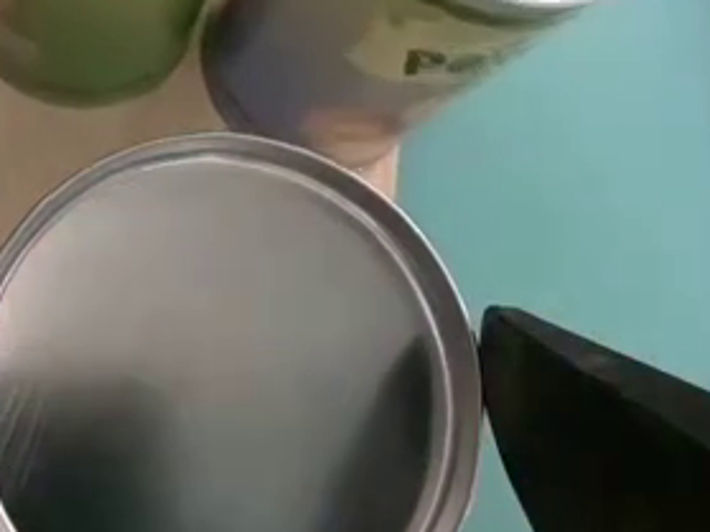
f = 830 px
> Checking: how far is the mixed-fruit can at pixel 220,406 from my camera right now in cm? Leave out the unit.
10.8
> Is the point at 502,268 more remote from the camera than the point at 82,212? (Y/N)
Y
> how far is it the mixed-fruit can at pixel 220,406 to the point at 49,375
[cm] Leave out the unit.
2.3
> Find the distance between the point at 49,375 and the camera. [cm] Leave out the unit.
10.0
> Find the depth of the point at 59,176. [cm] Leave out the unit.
20.7
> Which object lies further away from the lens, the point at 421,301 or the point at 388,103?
point at 388,103
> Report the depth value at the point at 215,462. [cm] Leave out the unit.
10.7
